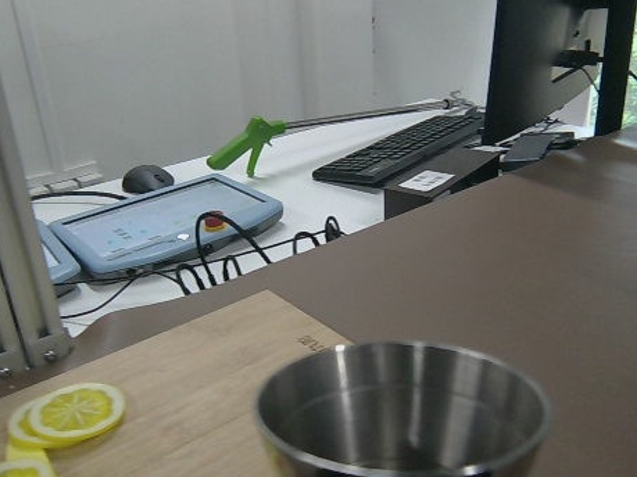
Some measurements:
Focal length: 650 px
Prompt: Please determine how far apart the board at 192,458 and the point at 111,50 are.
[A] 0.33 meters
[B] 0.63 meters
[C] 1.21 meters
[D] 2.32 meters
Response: [D]

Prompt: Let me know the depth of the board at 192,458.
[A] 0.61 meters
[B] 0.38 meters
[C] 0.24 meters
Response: [B]

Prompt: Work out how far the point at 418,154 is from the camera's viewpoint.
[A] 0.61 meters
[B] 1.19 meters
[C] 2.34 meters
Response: [B]

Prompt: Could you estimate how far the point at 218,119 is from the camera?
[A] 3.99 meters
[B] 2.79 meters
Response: [B]

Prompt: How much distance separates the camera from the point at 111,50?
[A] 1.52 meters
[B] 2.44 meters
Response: [B]

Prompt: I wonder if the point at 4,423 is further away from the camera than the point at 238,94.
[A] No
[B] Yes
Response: [A]

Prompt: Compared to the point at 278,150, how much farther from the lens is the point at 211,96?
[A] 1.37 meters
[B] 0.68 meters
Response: [A]

